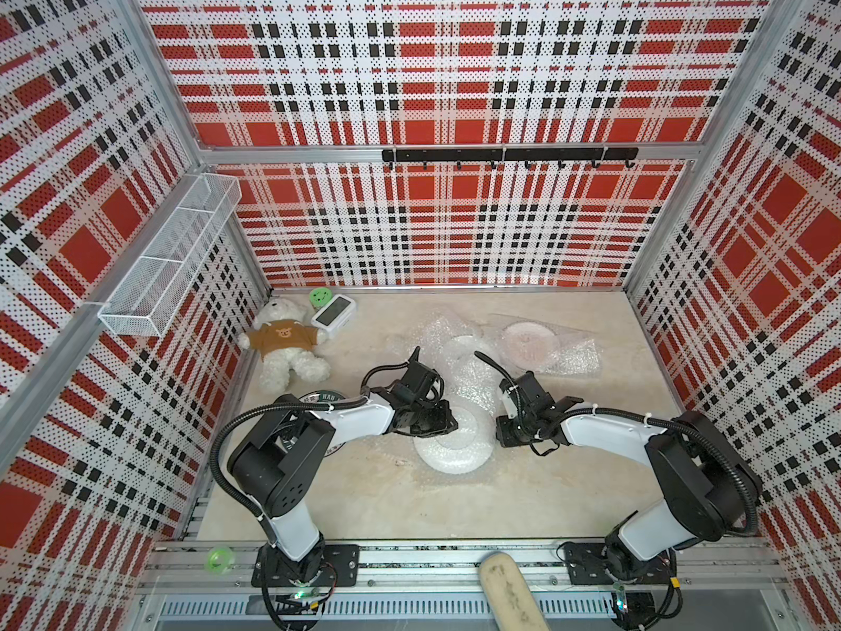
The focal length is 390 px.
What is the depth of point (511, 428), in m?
0.820
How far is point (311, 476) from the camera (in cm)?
49.7
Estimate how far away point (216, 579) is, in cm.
74.2
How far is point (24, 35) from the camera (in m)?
0.544
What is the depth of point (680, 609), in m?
0.659
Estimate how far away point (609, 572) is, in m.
0.728
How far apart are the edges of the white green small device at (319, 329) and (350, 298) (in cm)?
13.2
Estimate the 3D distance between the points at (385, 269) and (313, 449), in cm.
84.4
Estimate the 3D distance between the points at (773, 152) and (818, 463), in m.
0.583
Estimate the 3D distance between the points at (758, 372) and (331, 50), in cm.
108.1
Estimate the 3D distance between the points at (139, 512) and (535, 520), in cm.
78.5
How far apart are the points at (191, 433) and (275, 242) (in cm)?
56.0
